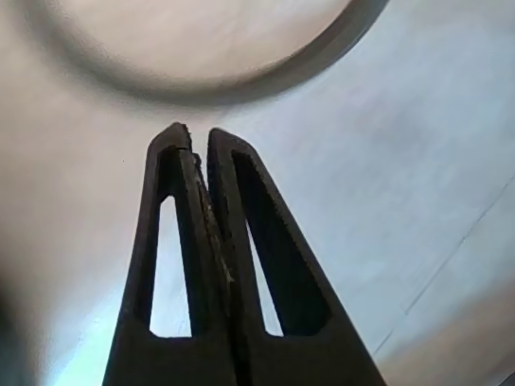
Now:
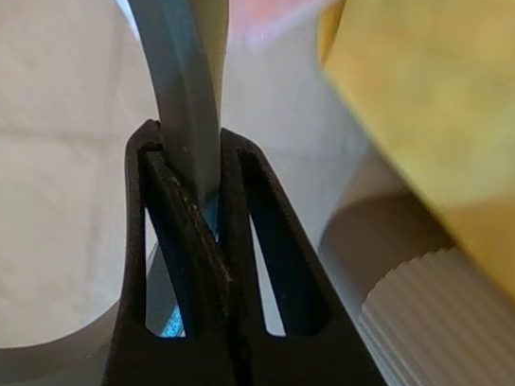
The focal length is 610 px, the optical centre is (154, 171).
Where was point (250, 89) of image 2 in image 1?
out of view
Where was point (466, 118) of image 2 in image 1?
out of view
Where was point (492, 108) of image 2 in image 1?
out of view
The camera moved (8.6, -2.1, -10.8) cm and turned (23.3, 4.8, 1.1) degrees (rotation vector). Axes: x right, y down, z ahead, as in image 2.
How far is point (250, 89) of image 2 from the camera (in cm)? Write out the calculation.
Match in image 1: out of view, so can't triangulate
Estimated depth: about 49.7 cm
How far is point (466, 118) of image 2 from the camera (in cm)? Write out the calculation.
Match in image 1: out of view, so can't triangulate
Estimated depth: about 36.4 cm
